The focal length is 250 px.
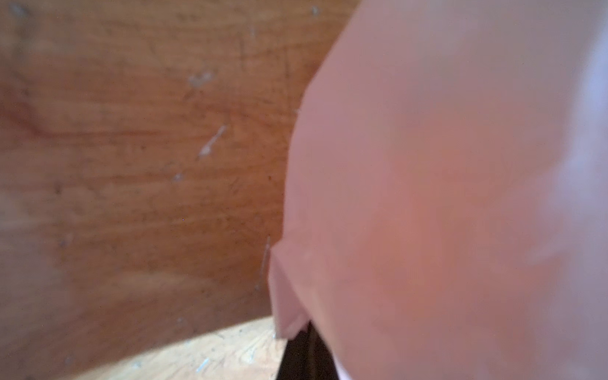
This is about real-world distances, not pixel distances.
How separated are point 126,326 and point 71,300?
0.65 inches

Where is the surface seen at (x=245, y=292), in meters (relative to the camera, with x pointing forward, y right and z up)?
(0.088, -0.021, -0.033)

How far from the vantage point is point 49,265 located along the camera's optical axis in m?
0.058

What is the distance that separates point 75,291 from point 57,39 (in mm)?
54

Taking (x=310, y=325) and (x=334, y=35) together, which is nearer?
(x=334, y=35)

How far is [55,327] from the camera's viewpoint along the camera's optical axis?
0.064m

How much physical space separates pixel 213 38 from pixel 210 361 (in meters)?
0.102

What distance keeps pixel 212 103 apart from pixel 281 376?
0.220 feet

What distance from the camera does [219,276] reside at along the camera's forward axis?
80mm

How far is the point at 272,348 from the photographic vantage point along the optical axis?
109mm

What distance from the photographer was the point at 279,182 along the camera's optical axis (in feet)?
0.244

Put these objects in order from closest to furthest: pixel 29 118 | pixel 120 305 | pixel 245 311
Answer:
1. pixel 29 118
2. pixel 120 305
3. pixel 245 311

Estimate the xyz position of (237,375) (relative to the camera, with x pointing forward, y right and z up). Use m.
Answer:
(0.107, -0.028, -0.074)

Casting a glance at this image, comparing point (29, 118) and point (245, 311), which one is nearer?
point (29, 118)

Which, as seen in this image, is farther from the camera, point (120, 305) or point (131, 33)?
point (120, 305)

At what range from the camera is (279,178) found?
0.074 metres

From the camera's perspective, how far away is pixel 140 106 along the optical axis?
52 mm

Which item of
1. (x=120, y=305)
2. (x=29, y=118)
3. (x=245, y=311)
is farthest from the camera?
(x=245, y=311)

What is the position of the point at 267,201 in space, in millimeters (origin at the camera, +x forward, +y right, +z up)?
(75, -11, -3)

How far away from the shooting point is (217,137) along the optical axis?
61mm

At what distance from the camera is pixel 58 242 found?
0.184ft

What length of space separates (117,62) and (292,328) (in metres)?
0.084
